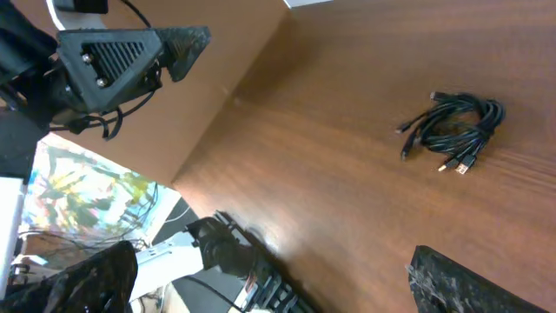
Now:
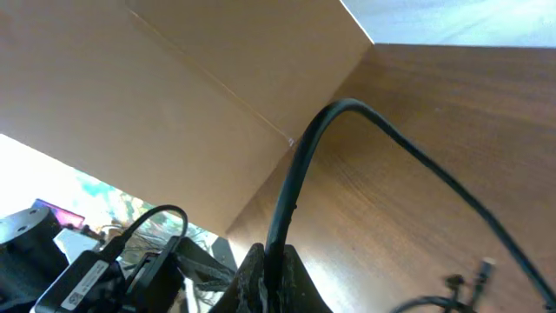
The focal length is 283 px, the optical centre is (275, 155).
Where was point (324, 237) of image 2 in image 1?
[262, 150]
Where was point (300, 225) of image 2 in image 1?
[241, 150]
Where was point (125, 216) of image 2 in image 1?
[46, 222]
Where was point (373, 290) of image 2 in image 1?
[304, 168]
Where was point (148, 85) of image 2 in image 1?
hidden
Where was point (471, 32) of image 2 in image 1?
out of view
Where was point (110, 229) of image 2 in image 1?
[29, 235]
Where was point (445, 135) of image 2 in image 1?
[344, 55]
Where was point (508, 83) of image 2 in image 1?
[381, 14]
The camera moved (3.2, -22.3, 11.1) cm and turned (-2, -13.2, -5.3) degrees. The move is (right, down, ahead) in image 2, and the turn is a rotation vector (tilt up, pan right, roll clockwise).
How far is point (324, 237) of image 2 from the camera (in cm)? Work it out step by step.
Same point in image 1: (262, 150)
Lens distortion: small
With the camera's turn undone = (262, 150) rotated by (2, 13.2, 5.3) degrees = (329, 142)
Disparity in y = 142 - 237 = -95 px
Pixels from centre = 142 - 155 = -13 px
Depth = (focal length * move down - pixels from centre * move ahead) / disparity = (283 * (-22.3) - (-13) * 11.1) / (-95) = (-6310.9 - (-144.3)) / (-95) = -6166.6 / (-95) = 64.9 cm
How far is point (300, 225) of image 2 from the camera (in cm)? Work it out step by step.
Same point in image 1: (241, 150)
Lens distortion: small
With the camera's turn undone = (241, 150) rotated by (2, 13.2, 5.3) degrees = (307, 140)
Disparity in y = 140 - 225 = -85 px
Pixels from centre = 140 - 155 = -15 px
Depth = (focal length * move down - pixels from centre * move ahead) / disparity = (283 * (-22.3) - (-15) * 11.1) / (-85) = (-6310.9 - (-166.5)) / (-85) = -6144.4 / (-85) = 72.3 cm
